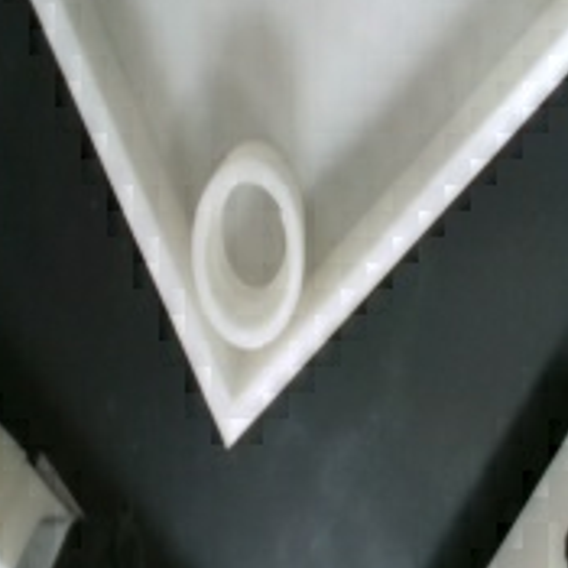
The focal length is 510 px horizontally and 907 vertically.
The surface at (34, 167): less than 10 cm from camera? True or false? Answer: False
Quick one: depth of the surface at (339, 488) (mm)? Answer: 192 mm
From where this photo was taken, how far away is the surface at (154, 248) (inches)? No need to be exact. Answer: 6 in
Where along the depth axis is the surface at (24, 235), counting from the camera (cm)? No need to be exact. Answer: 18 cm
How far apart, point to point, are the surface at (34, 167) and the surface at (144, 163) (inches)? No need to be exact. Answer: 2 in
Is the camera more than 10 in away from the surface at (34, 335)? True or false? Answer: False
